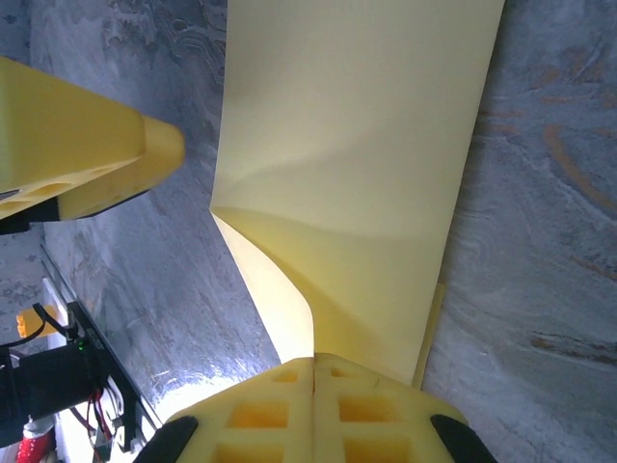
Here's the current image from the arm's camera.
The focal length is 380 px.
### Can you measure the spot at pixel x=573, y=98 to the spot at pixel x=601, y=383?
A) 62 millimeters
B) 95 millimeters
A)

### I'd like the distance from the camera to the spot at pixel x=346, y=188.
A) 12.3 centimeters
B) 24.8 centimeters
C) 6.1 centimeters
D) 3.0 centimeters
A)

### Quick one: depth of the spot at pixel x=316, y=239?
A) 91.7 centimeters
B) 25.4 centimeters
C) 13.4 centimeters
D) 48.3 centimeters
C)

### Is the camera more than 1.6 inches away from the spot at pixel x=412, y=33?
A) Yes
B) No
A)

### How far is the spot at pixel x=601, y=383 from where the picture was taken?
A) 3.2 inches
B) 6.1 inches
A)

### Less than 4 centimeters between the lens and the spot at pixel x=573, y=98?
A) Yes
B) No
B)

